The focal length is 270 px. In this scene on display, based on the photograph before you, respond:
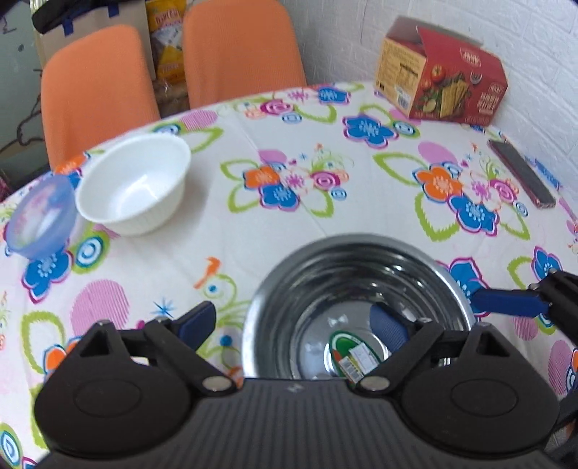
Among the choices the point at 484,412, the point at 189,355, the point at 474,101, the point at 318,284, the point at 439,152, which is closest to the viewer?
the point at 484,412

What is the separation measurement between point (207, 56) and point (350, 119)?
21.23 inches

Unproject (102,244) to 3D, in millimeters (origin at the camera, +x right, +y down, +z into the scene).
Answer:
(-183, 4, 202)

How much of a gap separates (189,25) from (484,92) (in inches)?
28.90

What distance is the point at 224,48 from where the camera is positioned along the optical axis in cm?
60.6

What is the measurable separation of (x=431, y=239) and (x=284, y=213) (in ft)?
0.457

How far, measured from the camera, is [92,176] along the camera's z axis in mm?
192

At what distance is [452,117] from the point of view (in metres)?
0.374

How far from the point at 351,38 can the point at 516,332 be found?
0.857m

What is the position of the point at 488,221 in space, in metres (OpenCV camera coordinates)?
(0.220, -0.021, 0.254)

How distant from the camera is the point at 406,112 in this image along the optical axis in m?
0.364

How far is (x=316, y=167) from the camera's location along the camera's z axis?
10.87 inches

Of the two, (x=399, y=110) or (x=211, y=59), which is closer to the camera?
(x=399, y=110)

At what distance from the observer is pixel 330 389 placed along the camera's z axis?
58 millimetres

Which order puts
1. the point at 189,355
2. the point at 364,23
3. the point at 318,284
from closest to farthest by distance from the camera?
the point at 189,355
the point at 318,284
the point at 364,23

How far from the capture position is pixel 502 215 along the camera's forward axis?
26.2 centimetres

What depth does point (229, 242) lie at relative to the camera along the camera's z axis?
21.5 centimetres

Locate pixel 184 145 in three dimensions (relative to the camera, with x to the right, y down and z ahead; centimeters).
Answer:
(-10.2, -8.4, 21.5)

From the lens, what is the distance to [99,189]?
0.202 m

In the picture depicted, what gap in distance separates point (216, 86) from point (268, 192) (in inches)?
23.82

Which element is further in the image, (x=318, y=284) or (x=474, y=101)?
(x=474, y=101)

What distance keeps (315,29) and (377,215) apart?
91.6 cm

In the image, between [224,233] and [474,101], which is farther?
[474,101]
